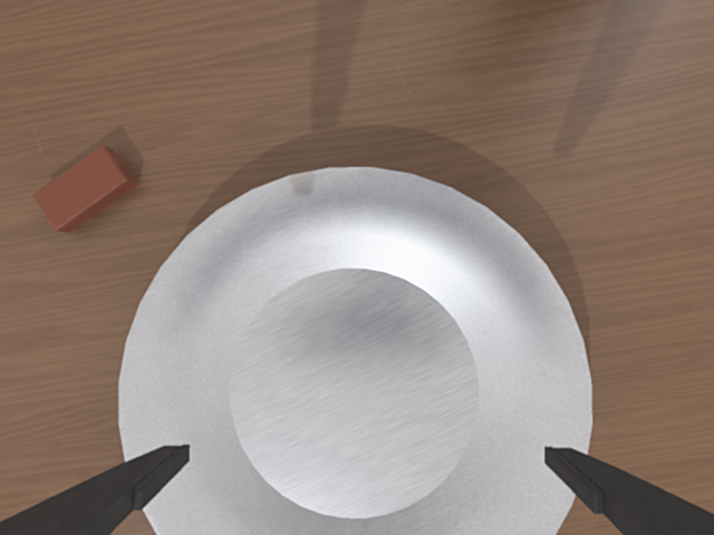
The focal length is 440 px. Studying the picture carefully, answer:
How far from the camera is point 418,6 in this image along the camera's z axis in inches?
9.16

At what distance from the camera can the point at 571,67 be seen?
230mm

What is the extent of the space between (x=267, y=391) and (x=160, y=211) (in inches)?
4.32

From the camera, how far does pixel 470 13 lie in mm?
232

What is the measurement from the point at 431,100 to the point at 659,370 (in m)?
0.180

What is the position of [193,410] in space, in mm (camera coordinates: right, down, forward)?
(-81, 71, 221)

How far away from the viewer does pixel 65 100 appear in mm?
237

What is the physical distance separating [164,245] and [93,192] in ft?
0.138

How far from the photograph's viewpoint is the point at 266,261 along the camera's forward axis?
0.222 m

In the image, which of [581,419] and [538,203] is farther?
[538,203]

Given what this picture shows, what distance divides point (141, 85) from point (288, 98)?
3.10 inches

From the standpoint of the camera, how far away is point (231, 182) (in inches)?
9.18

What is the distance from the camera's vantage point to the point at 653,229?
0.227 meters

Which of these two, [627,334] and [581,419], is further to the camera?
[627,334]

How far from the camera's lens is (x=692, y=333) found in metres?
0.225

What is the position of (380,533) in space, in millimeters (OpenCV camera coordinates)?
(12, 132, 220)
